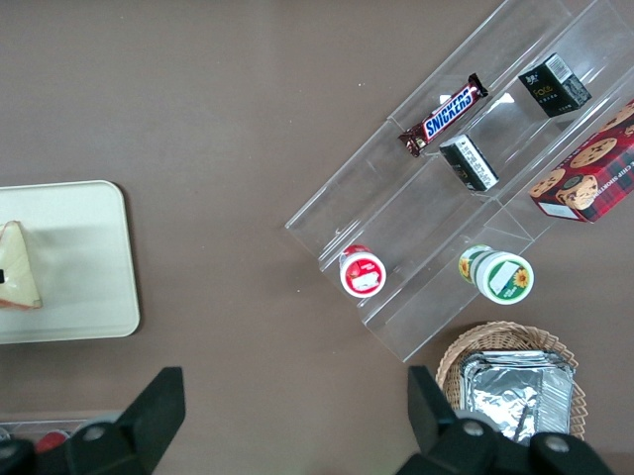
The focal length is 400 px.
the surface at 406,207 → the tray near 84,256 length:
519 millimeters
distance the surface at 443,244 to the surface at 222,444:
502 millimeters
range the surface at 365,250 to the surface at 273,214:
222 millimeters
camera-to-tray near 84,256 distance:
633 millimeters
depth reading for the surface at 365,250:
445 millimeters
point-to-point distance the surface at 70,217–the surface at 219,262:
241 millimeters
